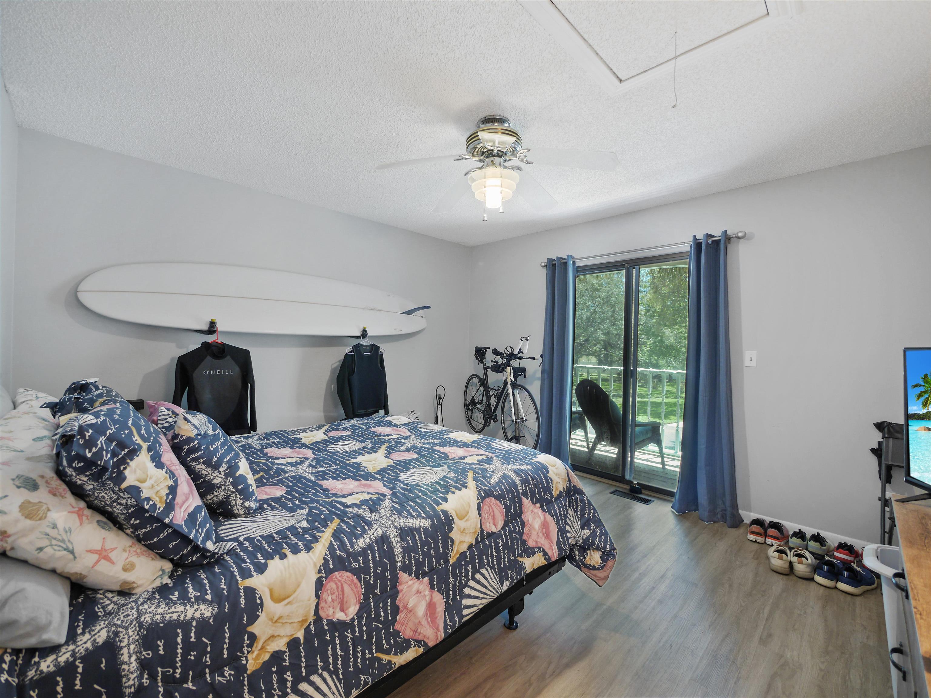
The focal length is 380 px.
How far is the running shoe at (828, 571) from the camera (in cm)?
208.0
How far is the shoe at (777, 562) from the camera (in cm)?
221.6
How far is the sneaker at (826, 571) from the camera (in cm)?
208.0
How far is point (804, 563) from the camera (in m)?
2.130
